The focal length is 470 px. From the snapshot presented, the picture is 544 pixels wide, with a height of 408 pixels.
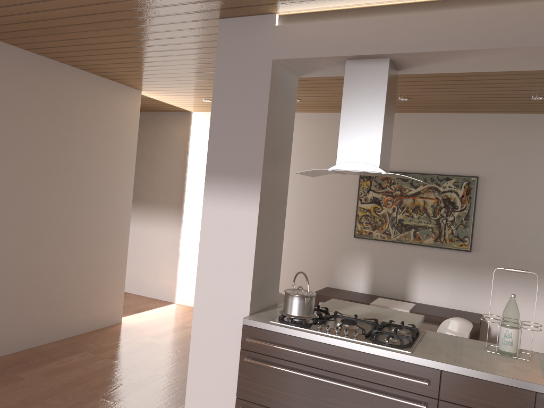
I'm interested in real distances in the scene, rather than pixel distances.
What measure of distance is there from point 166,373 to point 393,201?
302 centimetres

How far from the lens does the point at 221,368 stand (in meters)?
2.88

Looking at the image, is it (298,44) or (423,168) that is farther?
(423,168)

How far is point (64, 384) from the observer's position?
146 inches

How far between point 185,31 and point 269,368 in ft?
7.45

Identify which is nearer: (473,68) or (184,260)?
(473,68)

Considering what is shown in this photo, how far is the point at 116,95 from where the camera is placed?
5.10 meters

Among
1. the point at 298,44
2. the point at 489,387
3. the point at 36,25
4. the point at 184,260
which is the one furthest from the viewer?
the point at 184,260

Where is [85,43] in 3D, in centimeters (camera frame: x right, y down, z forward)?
(-149, -128, 375)

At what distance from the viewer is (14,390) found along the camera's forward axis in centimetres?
354

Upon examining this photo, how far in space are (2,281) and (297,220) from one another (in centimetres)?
323

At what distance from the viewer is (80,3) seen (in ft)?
9.54

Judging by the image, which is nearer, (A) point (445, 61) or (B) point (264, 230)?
(A) point (445, 61)

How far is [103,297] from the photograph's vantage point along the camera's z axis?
520 centimetres

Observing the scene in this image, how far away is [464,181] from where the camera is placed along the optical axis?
502cm

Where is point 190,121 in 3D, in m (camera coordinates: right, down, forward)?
(-1.14, -1.16, 6.60)

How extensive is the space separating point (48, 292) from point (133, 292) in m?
2.48

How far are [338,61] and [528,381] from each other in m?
1.88

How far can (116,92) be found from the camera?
5.10 m

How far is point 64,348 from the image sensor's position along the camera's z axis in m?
4.49

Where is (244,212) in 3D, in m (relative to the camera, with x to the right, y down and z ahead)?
(-0.17, 0.05, 2.84)

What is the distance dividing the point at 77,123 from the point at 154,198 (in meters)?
2.31

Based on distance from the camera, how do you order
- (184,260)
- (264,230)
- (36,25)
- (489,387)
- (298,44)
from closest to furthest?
1. (489,387)
2. (298,44)
3. (264,230)
4. (36,25)
5. (184,260)
